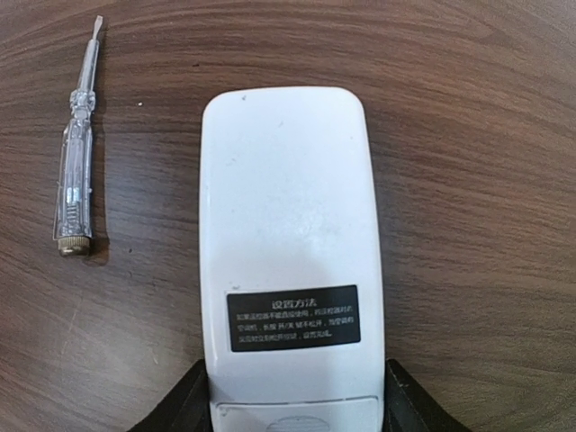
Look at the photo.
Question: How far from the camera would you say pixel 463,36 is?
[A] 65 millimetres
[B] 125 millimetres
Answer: B

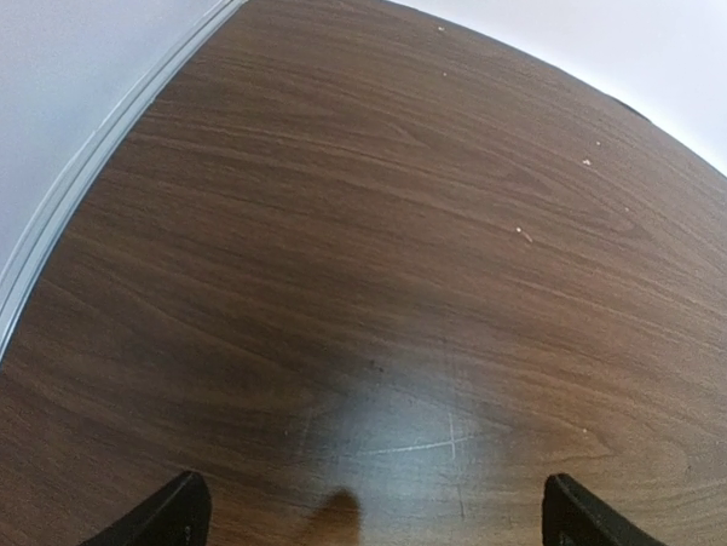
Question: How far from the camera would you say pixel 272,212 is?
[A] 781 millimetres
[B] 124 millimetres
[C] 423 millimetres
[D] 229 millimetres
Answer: D

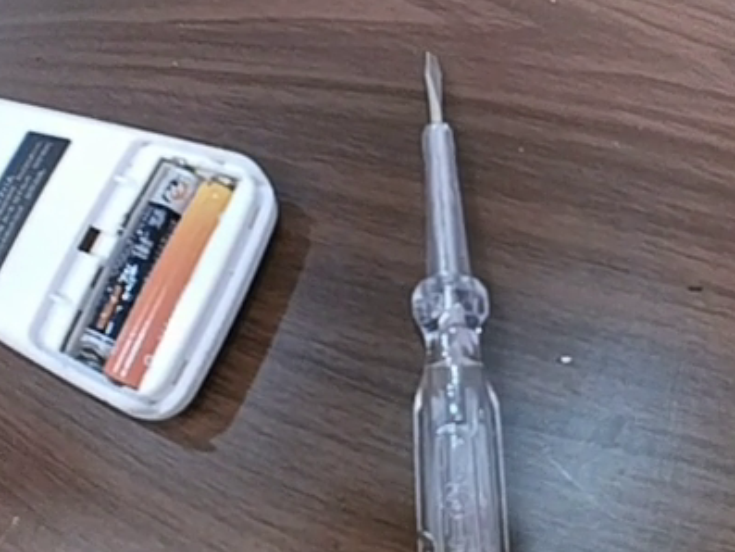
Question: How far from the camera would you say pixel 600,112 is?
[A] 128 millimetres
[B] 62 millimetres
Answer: A

